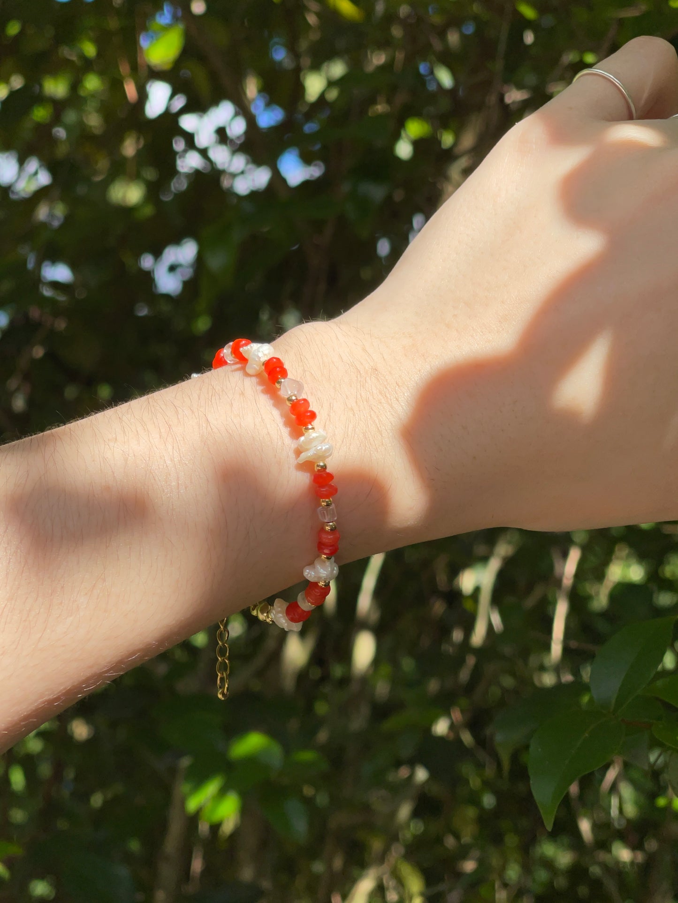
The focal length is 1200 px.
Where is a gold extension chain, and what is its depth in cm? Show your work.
Location: (222, 659)
Edges: (222, 699), (224, 618)
Size in the image = sqrt((224 - 222)^2 + (699 - 618)^2) = 81 px
Actual size: about 2.0 cm
Depth = focal length * actual size / size in the image = 1200 * 2.0 / 81 = 29.6 cm
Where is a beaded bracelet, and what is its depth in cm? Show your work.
Location: (323, 490)
Edges: (225, 696), (271, 347)
Size in the image = sqrt((271 - 225)^2 + (696 - 347)^2) = 352 px
Actual size: about 8.1 cm
Depth = focal length * actual size / size in the image = 1200 * 8.1 / 352 = 27.6 cm
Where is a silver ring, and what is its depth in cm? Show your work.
Location: (614, 83)
Edges: (582, 69), (637, 116)
Size in the image = sqrt((637 - 582)^2 + (116 - 69)^2) = 72 px
Actual size: about 1.8 cm
Depth = focal length * actual size / size in the image = 1200 * 1.8 / 72 = 30.0 cm
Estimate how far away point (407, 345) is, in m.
0.28
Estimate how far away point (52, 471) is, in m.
0.26
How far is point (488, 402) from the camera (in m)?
0.27
